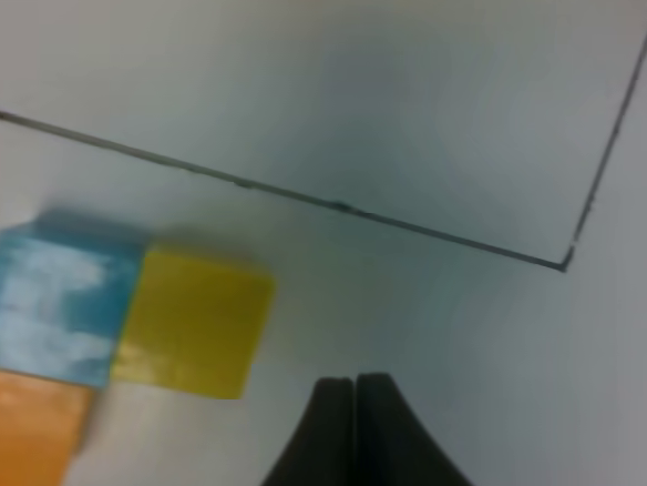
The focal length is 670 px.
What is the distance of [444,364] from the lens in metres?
0.247

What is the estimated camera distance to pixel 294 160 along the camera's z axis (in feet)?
0.788

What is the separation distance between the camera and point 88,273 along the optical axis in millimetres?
197

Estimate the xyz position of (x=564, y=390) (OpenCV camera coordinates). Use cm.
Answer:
(9.1, 5.6, 25.6)

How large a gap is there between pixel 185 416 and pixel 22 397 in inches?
2.35

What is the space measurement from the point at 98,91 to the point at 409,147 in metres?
0.110

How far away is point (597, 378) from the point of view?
0.846 feet

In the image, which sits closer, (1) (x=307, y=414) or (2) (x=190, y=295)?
(1) (x=307, y=414)

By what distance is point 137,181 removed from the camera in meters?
0.232

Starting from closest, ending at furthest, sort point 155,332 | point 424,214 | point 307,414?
point 307,414 < point 155,332 < point 424,214

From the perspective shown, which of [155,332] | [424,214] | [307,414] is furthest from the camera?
[424,214]

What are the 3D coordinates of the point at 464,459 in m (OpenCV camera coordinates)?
(0.053, 0.081, 0.251)

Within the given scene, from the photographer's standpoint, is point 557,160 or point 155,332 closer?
point 155,332

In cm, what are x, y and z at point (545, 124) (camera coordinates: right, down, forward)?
(8.0, -4.3, 24.4)

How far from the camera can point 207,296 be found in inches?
8.09

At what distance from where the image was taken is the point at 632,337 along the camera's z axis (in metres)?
0.259

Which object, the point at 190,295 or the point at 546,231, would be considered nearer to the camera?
the point at 190,295

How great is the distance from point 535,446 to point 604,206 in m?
0.093

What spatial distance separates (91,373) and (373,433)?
0.129 meters

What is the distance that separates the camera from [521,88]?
0.794 ft

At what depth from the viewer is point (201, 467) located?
239 mm

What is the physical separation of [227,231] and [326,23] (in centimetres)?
8.2
